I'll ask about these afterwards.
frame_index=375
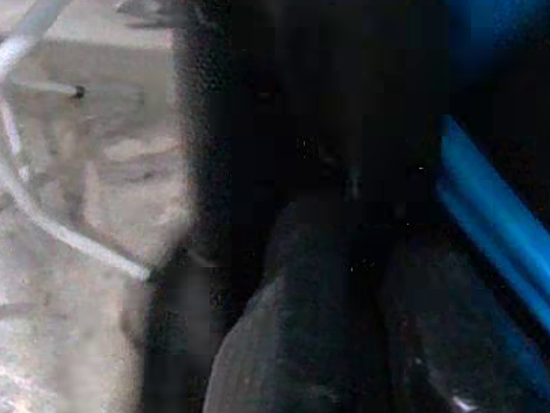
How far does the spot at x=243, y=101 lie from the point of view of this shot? 0.083 m
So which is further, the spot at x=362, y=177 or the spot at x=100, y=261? the spot at x=100, y=261
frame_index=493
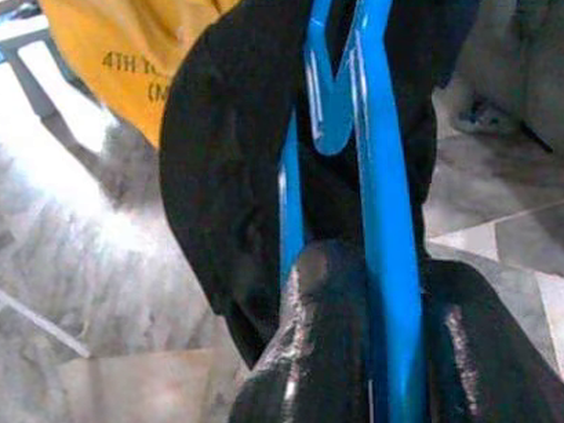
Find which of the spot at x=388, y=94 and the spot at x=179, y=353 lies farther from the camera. the spot at x=179, y=353
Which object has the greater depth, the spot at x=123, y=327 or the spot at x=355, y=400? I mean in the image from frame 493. the spot at x=123, y=327
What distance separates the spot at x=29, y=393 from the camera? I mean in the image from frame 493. 1.128 m
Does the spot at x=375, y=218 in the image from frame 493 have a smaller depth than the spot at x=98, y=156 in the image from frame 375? yep
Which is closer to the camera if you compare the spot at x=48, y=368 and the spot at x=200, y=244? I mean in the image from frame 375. the spot at x=200, y=244
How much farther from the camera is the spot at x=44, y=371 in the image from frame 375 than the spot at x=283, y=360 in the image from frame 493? 0.764 m
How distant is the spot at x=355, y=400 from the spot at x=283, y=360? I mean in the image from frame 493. 0.010 m
